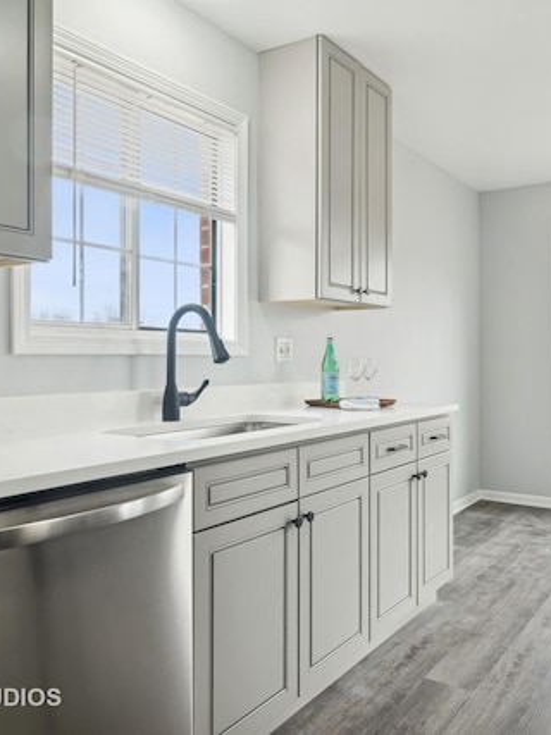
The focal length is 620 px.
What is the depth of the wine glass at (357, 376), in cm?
323.8
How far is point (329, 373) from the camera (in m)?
3.01
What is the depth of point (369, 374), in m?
3.27
